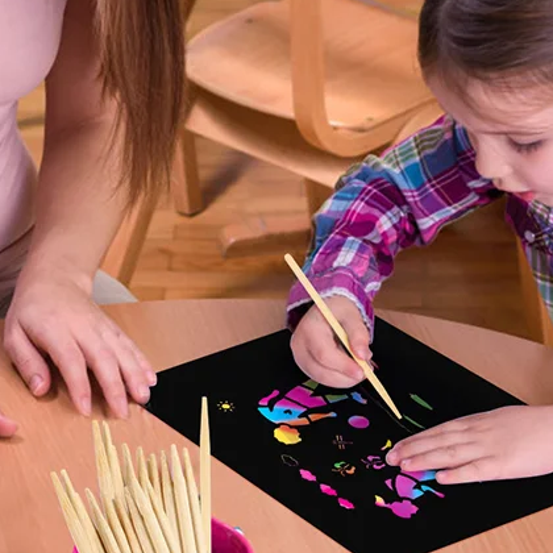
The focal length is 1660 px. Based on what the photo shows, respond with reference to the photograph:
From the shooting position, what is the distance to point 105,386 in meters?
1.32

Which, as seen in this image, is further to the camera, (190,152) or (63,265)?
(190,152)

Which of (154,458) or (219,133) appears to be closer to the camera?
(154,458)

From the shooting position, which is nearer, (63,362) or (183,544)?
(183,544)

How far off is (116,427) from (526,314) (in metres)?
1.43

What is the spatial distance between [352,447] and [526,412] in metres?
0.13

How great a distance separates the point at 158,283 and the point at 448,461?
63.0 inches

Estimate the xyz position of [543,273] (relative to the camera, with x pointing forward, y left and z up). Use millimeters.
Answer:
(1639, -258, 3)

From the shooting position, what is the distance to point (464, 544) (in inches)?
46.8

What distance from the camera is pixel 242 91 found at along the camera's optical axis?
7.90 ft

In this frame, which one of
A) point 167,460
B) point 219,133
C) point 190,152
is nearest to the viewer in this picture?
point 167,460

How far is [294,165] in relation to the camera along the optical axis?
2.36m

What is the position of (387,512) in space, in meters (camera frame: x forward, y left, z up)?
(1.21, -0.08, -0.17)

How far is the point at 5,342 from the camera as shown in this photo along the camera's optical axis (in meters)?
1.37

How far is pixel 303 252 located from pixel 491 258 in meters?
0.35

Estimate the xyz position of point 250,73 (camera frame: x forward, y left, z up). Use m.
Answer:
(2.46, 0.04, 0.30)

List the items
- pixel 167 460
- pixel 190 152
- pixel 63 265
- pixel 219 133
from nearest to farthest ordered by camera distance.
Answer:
1. pixel 167 460
2. pixel 63 265
3. pixel 219 133
4. pixel 190 152

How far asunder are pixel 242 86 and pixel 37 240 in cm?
93

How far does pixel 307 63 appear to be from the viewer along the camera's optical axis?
87.6 inches

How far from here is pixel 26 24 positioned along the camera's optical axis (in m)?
1.52

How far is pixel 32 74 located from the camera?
61.2 inches

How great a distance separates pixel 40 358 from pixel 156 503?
1.39 feet

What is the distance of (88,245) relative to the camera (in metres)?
1.54
